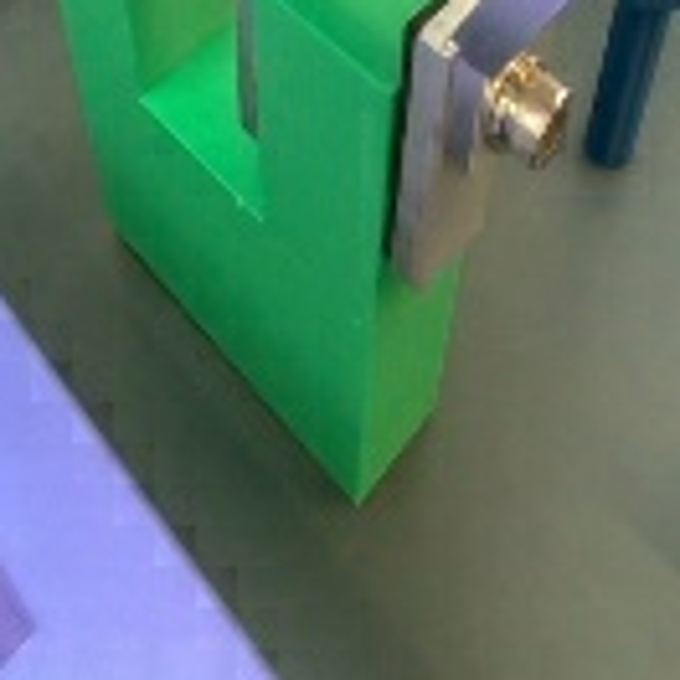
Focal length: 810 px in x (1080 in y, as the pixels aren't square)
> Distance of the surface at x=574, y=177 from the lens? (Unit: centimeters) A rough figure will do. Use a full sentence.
The surface at x=574, y=177 has a depth from the camera of 25 centimeters.
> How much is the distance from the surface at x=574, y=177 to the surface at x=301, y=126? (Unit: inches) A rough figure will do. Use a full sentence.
The straight-line distance between the surface at x=574, y=177 and the surface at x=301, y=126 is 5 inches.
